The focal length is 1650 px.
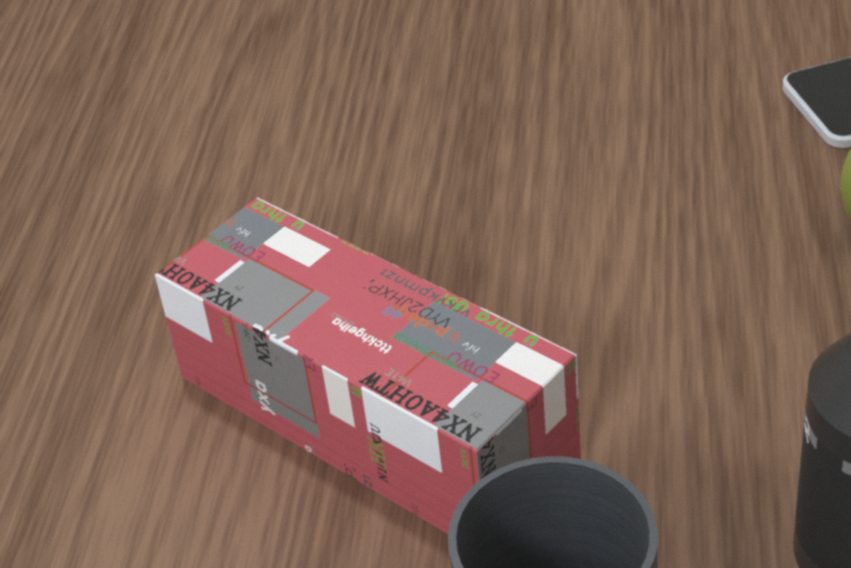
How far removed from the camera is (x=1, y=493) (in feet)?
2.58

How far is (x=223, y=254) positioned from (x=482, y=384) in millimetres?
157

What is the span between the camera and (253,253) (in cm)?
79.3

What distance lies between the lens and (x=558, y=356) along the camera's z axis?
0.72 m

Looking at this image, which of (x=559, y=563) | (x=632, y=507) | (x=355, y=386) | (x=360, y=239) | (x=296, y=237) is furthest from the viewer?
(x=360, y=239)

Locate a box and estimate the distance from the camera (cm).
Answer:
[365,360], 73.1 cm

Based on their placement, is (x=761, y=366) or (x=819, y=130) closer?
(x=761, y=366)

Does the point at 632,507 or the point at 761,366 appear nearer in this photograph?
the point at 632,507

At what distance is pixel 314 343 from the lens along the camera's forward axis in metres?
0.74

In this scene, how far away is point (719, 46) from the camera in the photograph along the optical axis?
1.01m

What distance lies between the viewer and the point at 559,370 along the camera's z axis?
2.351ft

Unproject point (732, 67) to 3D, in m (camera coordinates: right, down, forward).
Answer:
(0.185, -0.130, 0.993)

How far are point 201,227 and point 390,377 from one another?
0.791 feet

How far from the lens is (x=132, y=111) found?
1014mm

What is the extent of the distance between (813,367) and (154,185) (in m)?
0.44

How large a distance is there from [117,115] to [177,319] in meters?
0.25

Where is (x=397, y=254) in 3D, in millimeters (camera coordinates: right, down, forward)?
(-15, -16, 892)

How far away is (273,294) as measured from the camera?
76.9 centimetres
